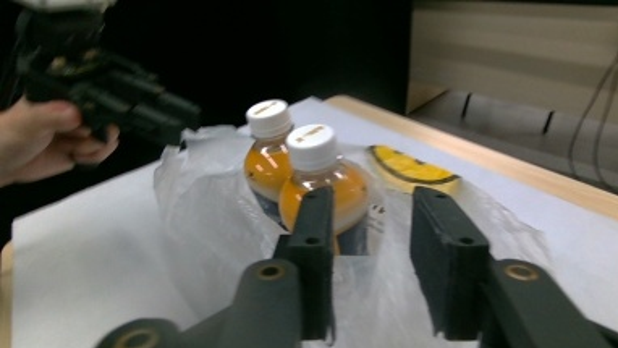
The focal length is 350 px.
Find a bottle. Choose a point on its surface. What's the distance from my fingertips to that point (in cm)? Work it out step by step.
Where the fingertips would meet: pixel (370, 214), depth ≈ 11.2 cm
Bottle: pixel (267, 169), depth ≈ 25.3 cm
Ahead = object depth − fingertip depth = 25.3 − 11.2 = 14.1 cm
Right of the fingertips ≈ -6.2 cm
Down from the fingertips ≈ -2.4 cm
Total distance = √(ahead² + right² + down²) = √(14.1² + (-6.2)² + (-2.4)²) = 15.6 cm
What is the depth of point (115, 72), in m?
0.306
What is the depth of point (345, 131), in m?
0.561
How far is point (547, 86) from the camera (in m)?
1.355
